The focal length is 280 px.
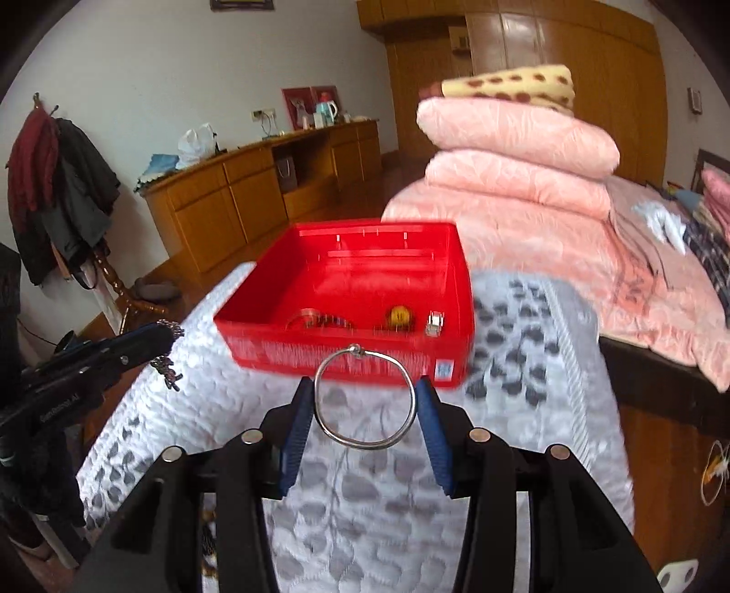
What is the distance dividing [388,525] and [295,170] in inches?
92.44

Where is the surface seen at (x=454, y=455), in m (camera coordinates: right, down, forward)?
(0.024, 0.040, 0.067)

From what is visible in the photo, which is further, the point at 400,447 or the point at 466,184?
the point at 466,184

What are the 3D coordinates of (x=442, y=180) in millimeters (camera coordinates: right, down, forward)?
(254, -426, 824)

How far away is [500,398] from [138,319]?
1.734 metres

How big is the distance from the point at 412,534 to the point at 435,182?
93.4cm

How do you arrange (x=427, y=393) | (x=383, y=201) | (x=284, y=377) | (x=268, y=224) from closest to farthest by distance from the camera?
(x=427, y=393), (x=284, y=377), (x=268, y=224), (x=383, y=201)

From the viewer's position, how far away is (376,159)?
2584 millimetres

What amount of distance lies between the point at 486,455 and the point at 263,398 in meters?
0.245

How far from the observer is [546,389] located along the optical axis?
221 mm

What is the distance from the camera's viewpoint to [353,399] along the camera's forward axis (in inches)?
9.83

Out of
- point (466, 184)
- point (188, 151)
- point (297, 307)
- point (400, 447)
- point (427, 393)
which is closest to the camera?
point (427, 393)

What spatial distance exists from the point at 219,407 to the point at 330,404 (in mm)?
121

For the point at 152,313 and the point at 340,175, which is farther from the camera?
the point at 340,175

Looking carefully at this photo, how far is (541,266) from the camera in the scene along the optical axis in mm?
588

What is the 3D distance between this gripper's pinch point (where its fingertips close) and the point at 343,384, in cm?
14.0

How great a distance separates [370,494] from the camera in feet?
0.588

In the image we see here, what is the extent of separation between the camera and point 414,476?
18.7 cm

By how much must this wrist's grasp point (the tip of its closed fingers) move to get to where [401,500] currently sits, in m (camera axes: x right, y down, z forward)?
(0.026, 0.104, 0.043)

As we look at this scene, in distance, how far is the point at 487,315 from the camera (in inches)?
12.14

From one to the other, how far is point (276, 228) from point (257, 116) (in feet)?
3.497

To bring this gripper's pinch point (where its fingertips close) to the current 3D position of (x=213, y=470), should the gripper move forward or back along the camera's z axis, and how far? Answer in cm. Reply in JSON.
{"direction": "back", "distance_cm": 6.9}

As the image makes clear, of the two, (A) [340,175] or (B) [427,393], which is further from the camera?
(A) [340,175]

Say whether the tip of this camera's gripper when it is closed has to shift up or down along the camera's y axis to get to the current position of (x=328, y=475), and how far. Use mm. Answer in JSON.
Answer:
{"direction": "down", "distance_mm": 95}

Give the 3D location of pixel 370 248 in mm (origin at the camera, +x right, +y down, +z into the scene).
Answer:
(9, -94, 419)

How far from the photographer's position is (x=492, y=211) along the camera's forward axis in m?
0.691

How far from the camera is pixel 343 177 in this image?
2.260 m
